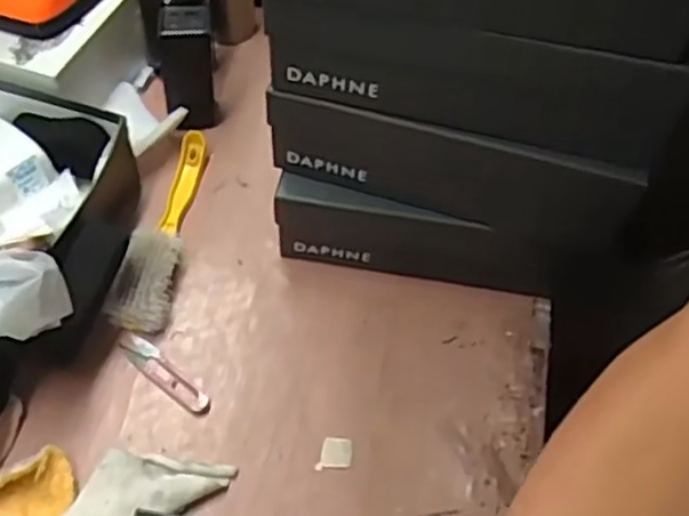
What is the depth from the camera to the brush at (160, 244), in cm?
77.7
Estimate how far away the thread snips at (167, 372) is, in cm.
69.7
